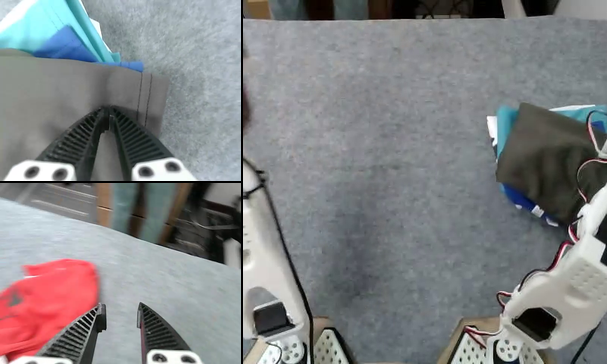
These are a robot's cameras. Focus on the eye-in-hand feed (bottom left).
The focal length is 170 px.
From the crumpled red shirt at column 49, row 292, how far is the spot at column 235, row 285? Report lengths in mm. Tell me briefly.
My estimate is 371 mm.

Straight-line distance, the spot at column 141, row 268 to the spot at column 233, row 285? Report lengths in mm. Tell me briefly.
About 195 mm.

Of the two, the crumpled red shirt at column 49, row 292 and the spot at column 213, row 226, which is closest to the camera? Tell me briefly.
That's the crumpled red shirt at column 49, row 292.

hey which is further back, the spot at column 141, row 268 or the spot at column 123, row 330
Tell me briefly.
I'd go with the spot at column 141, row 268.

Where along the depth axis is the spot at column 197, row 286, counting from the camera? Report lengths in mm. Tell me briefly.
It's 355 mm away.

